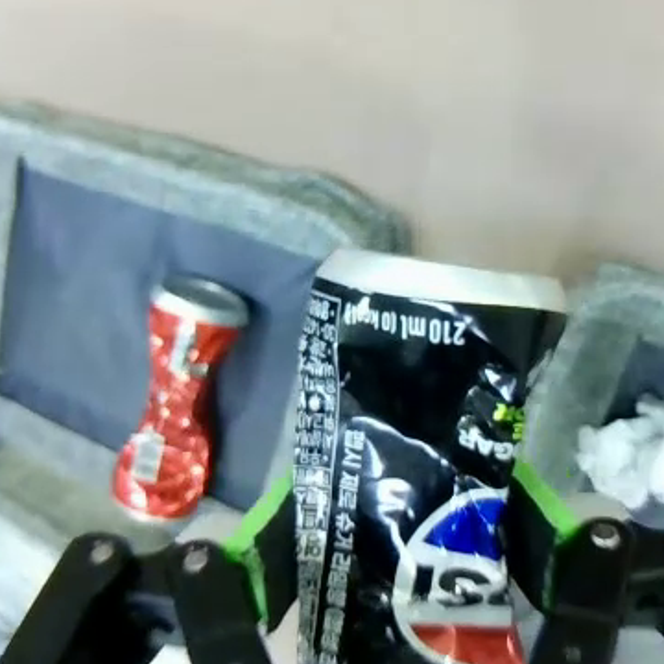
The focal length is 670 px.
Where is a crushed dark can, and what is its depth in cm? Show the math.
Pixel: (423, 355)
Edges: (295, 463), (506, 489)
Span in the image = √((506 - 295)² + (489 - 463)²) = 213 px
Physical span ≈ 3.6 cm
Distance = focal length × physical span / span in the image = 670 × 3.6 / 213 = 11.3 cm
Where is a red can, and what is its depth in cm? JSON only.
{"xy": [198, 318], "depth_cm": 30.8}
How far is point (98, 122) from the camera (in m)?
0.361
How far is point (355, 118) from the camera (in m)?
0.327
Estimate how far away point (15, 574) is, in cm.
62.8
